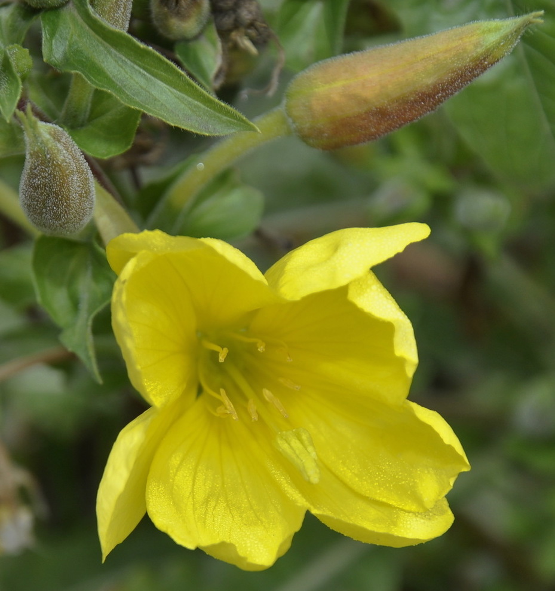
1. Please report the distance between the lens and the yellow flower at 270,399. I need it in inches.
I'd estimate 6 in.
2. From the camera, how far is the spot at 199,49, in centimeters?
About 15 cm from the camera.
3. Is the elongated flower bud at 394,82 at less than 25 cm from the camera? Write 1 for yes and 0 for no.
1
